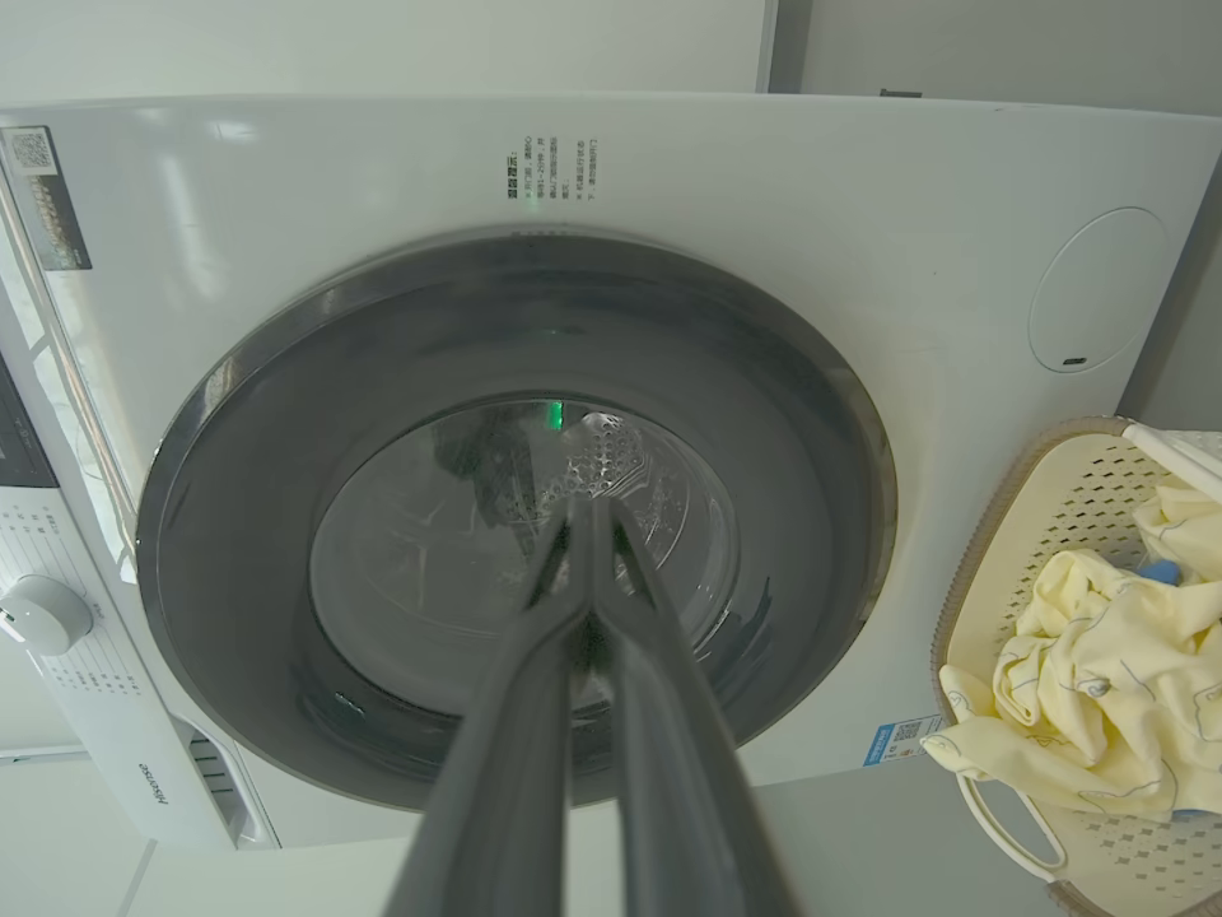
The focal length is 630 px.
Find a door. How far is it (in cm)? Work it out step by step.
Pixel: (265, 483)
Edges: (141, 581), (885, 435)
Size in pixels = √((885 - 141)² + (581 - 435)²) = 758 px
True size ≈ 38.0 cm
Depth = focal length × true size / size in pixels = 630 × 38.0 / 758 = 31.6 cm
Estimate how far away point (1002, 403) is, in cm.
38.2
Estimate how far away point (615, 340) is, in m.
0.294
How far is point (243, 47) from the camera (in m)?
0.700
